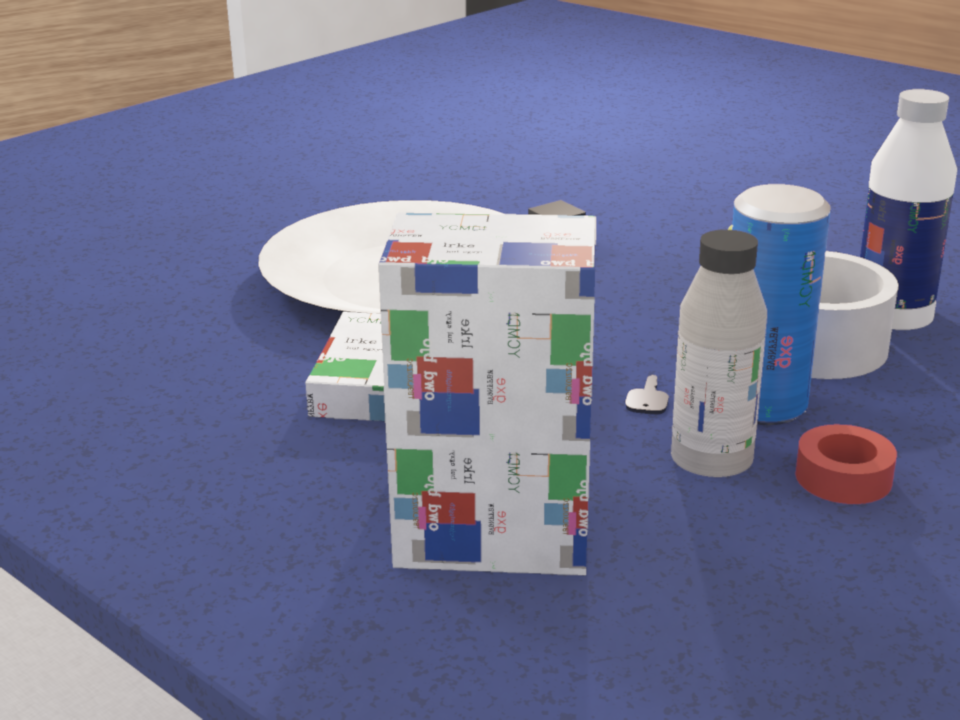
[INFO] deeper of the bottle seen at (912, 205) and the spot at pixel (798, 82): The spot at pixel (798, 82)
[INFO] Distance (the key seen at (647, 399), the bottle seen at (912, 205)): 22.1 centimeters
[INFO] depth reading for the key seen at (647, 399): 82.4 centimeters
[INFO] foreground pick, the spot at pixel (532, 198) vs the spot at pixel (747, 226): The spot at pixel (747, 226)
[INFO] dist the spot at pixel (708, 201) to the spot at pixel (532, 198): 14.7 centimeters
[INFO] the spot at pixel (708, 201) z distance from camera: 112.9 centimeters
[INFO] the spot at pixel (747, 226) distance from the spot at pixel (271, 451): 29.8 centimeters
